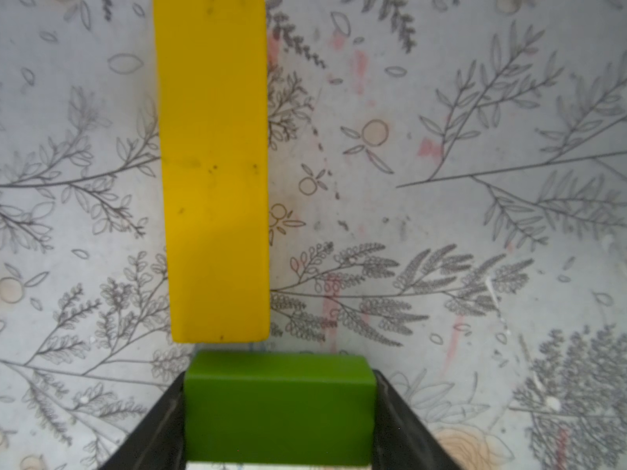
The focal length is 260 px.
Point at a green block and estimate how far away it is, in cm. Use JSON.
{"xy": [273, 408], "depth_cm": 8.1}
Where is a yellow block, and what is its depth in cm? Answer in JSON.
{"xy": [208, 35], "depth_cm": 6.9}
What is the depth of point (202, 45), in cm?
6.9
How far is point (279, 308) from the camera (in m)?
0.094
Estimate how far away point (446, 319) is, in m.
0.097
